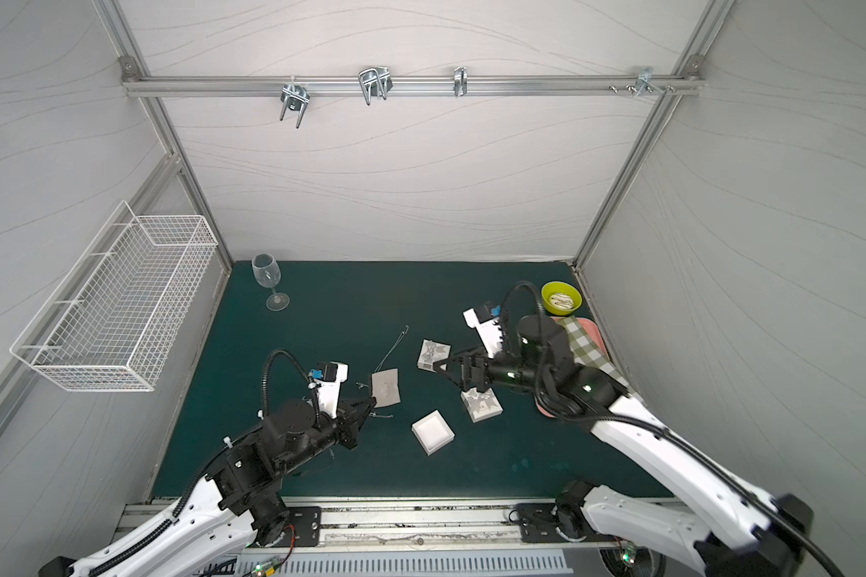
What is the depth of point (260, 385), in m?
0.52
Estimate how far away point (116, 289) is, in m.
0.72
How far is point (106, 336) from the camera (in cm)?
67.9
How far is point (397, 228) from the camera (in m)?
1.15
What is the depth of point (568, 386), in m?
0.54
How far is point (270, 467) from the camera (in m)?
0.56
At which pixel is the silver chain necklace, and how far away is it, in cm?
(385, 358), 101.2 cm
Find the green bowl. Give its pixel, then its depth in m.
(559, 298), 1.107 m
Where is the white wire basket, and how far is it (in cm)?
(115, 319), 70.1 cm
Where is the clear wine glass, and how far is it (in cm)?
(266, 268), 98.8 cm
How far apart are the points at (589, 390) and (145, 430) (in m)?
0.92
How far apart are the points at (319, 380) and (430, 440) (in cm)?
37.4
